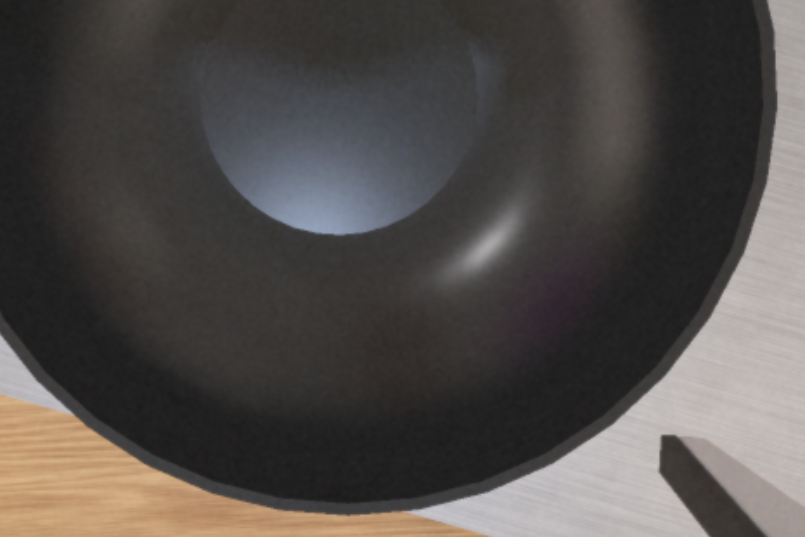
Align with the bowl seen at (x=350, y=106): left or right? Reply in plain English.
To line up with the bowl seen at (x=350, y=106), the gripper must shift right.
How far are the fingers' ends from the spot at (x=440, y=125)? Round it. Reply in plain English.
The gap between the jaw tips and the spot at (x=440, y=125) is about 15 cm.
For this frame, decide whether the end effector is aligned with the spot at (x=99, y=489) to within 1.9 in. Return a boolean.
false
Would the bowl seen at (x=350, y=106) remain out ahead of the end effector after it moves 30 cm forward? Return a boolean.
false
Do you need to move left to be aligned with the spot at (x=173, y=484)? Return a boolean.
true
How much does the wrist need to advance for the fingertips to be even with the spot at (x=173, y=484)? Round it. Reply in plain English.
In the gripper's forward direction, the gap from the tips to the spot at (x=173, y=484) measures 14 cm.
